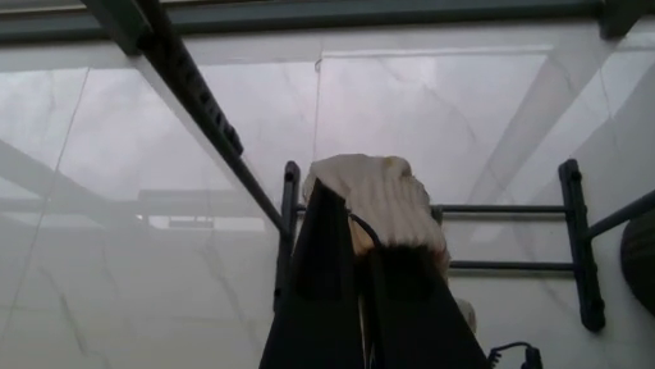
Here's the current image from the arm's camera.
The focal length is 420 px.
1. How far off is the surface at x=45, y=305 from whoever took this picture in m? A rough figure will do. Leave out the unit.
1.08
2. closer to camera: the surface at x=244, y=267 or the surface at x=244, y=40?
surface at x=244, y=267
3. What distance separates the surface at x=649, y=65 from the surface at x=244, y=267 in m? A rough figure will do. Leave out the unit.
1.25
